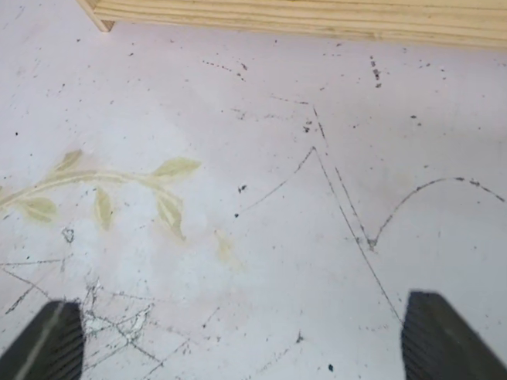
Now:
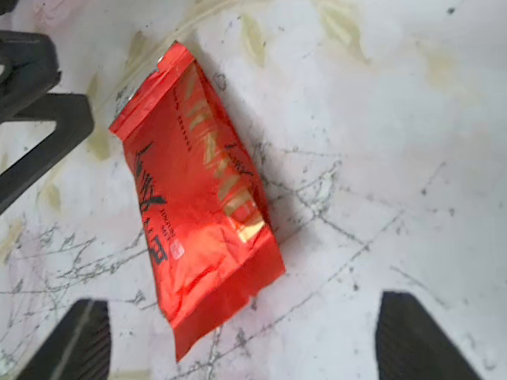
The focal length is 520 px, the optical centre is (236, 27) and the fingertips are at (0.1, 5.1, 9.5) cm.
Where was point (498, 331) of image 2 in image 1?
out of view
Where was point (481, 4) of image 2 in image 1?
[252, 215]
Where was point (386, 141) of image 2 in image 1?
[186, 292]
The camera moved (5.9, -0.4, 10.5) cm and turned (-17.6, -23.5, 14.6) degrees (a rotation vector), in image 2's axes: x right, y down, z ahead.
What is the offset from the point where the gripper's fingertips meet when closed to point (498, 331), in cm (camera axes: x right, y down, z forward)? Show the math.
Same point in image 1: out of view, so can't triangulate
Depth ≈ 13.0 cm
Right of the camera ≈ 6.6 cm
Down from the camera ≈ 7.1 cm
Offset = (right, down, depth) − fingertips = (6.6, 7.1, 13.0) − (0.1, 5.1, 9.5) = (6.5, 2.0, 3.5) cm
Between the fingers? no
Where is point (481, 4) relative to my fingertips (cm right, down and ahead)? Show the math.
Same point in image 1: (252, 215)
Lens distortion: small, but non-square pixels can throw off triangulation
Depth ≈ 15.0 cm
Right of the camera = (x − centre x) × depth ÷ focal length = (481 − 236) × 15.0 ÷ 520 = 7.1 cm
Down from the camera = (y − centre y) × depth ÷ focal length = (4 − 27) × 15.0 ÷ 520 = -0.7 cm
Offset = (right, down, depth) − fingertips = (7.1, -0.7, 15.0) − (0.1, 5.1, 9.5) = (7.0, -5.8, 5.5) cm
Between the fingers? no
